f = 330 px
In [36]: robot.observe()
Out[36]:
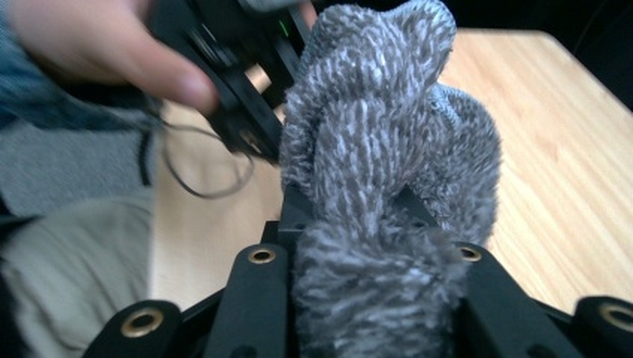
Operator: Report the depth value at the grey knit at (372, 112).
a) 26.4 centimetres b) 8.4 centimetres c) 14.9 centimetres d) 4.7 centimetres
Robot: b
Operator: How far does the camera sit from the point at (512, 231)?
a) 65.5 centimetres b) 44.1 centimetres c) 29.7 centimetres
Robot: c
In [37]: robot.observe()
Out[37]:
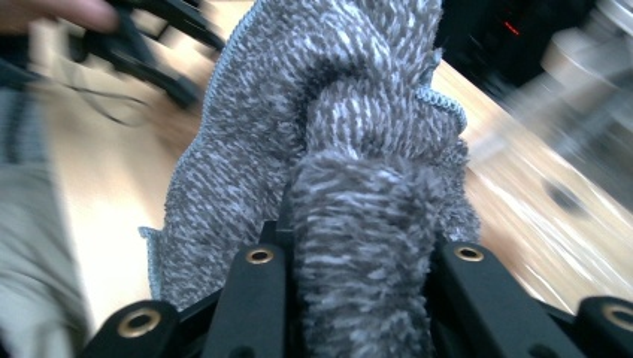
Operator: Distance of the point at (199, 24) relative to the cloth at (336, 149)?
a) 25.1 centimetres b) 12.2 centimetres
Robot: a
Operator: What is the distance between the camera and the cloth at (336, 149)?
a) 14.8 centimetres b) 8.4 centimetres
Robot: b
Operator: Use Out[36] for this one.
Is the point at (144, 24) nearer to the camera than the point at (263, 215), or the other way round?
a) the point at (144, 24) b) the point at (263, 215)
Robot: a
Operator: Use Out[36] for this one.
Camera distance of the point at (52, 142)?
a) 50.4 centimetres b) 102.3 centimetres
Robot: b
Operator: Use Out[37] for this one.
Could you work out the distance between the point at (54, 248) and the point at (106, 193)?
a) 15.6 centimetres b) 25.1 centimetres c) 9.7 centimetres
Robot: c
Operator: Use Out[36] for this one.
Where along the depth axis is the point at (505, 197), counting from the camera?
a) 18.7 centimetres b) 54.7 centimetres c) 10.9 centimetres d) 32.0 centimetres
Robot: d
